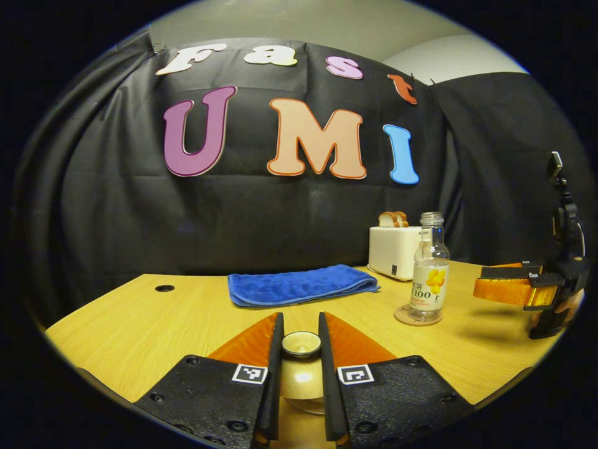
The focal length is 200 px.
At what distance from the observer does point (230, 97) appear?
449mm

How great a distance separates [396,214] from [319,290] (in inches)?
13.48

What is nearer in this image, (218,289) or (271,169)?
(218,289)

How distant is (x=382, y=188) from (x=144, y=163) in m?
0.83

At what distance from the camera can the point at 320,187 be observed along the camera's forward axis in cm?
61.9

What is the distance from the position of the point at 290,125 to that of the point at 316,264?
0.53 meters

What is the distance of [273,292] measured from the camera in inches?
15.78

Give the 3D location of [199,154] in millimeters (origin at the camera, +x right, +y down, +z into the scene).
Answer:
(-294, -235, 508)

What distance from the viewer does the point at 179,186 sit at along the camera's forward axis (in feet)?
1.71

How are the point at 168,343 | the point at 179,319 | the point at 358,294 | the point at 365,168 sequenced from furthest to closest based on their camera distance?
the point at 365,168, the point at 358,294, the point at 179,319, the point at 168,343

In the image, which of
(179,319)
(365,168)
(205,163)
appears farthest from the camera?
(365,168)

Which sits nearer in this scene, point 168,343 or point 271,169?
point 168,343

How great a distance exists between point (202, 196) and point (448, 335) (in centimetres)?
67.6

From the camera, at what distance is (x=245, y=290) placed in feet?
1.28

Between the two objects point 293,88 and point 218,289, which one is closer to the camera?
point 218,289

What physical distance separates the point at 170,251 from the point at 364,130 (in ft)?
2.71

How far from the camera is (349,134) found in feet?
2.06

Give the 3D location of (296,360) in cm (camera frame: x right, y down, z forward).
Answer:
(-0.2, 9.4, 9.6)

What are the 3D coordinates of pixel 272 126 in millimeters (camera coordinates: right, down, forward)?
(-85, -353, 564)

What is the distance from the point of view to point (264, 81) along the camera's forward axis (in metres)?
0.57

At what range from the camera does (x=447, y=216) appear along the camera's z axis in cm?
65.3

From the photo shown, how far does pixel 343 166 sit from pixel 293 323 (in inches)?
21.55

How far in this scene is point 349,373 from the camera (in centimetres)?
6.0
